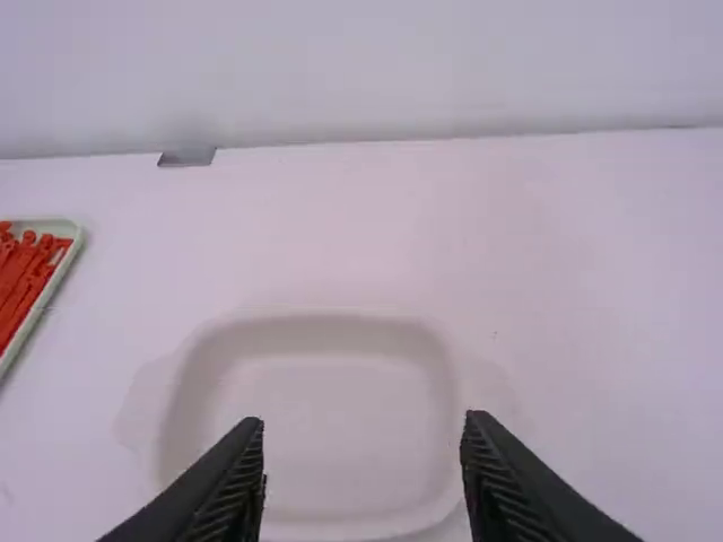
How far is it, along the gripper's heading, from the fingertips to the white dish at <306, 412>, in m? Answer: 0.166m.
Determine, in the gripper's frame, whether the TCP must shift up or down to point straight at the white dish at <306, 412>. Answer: It's down.
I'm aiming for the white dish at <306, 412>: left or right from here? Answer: The answer is left.
